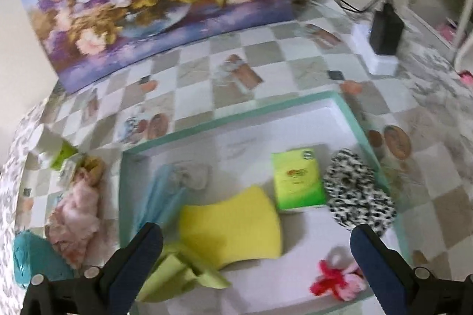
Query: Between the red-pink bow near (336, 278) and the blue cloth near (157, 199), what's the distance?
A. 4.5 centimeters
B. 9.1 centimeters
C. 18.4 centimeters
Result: C
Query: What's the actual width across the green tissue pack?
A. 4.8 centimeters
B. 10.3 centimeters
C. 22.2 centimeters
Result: A
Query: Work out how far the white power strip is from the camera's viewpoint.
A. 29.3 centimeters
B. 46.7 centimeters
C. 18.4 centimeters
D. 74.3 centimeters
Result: A
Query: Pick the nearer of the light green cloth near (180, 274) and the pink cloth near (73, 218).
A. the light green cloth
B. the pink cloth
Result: A
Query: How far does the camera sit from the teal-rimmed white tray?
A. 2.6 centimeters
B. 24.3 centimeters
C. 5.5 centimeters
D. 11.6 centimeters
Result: B
